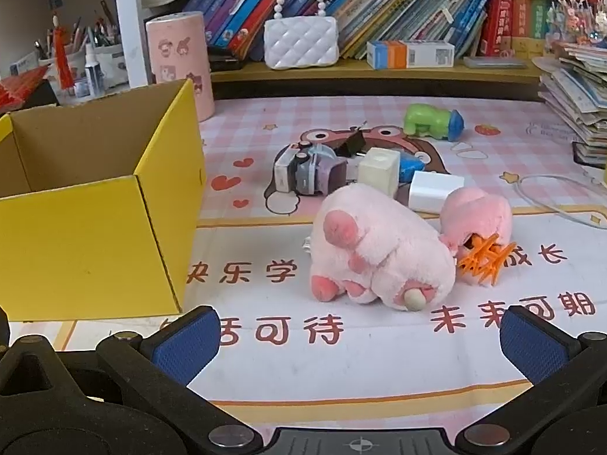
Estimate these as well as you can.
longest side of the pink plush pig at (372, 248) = 0.097 m
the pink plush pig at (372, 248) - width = 0.068 m
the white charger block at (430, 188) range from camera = 0.398 m
